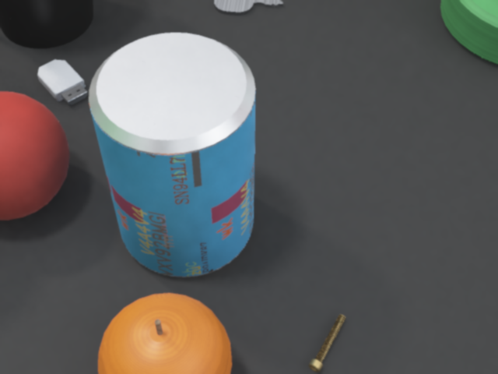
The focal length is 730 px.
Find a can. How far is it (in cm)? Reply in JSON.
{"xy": [178, 149], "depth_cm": 30.5}
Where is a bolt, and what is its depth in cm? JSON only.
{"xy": [326, 345], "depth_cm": 36.3}
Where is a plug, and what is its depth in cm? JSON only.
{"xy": [62, 82], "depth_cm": 46.7}
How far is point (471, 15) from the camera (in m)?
0.475
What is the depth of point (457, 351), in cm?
36.7
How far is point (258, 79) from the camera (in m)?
0.480
